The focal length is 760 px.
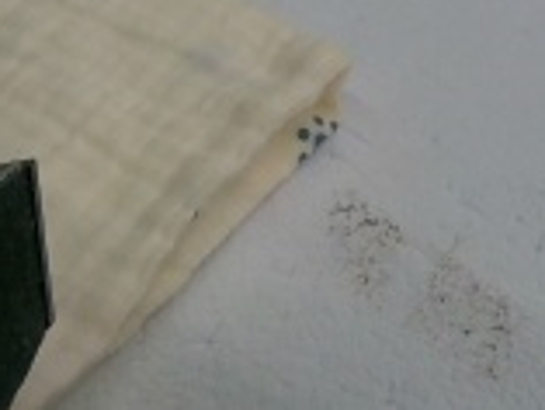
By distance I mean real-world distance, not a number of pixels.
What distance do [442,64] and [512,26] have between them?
31 mm

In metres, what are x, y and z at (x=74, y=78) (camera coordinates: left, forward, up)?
(0.052, 0.198, 0.034)

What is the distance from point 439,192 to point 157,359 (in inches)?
3.10

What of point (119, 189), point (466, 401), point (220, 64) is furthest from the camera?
point (220, 64)

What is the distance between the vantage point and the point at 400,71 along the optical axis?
0.210 m

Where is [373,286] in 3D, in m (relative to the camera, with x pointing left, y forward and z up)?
(-0.022, 0.167, -0.018)

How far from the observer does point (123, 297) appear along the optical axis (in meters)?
0.157

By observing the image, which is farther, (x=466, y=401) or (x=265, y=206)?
(x=265, y=206)

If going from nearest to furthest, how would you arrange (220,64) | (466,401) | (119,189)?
1. (466,401)
2. (119,189)
3. (220,64)

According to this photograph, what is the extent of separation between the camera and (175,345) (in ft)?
0.510

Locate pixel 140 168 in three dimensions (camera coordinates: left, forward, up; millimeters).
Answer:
(31, 179, 9)

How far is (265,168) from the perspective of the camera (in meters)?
0.185

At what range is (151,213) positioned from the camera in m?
0.171

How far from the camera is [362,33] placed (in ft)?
0.717

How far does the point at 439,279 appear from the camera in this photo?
170mm

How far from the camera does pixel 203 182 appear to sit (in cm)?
17.6

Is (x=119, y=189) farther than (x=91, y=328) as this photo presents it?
Yes

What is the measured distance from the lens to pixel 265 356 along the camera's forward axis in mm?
156

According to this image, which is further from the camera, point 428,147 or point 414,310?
point 428,147

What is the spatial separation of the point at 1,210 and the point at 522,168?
0.457 ft

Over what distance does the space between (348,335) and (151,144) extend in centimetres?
6.7

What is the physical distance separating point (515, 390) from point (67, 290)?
3.70 inches
